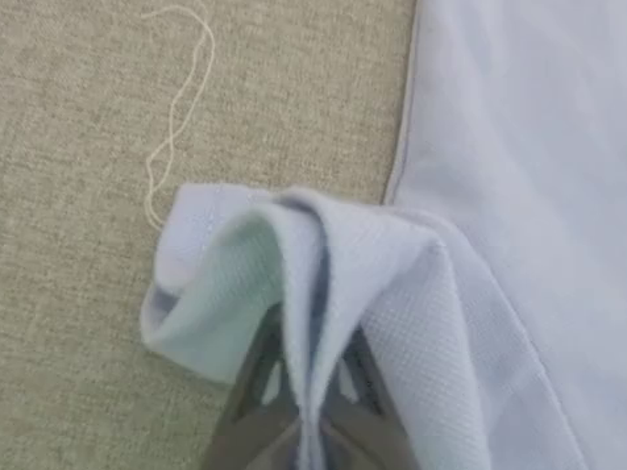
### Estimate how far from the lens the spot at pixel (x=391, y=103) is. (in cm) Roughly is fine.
Approx. 19 centimetres

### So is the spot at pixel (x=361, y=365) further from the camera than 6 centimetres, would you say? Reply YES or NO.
YES

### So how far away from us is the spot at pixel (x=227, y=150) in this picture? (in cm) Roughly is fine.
Approx. 17 centimetres

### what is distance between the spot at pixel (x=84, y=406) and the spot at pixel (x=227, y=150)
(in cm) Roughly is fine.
Approx. 7 centimetres

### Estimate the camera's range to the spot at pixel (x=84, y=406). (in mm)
Approx. 138 millimetres

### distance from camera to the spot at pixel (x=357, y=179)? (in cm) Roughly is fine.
Approx. 18 centimetres

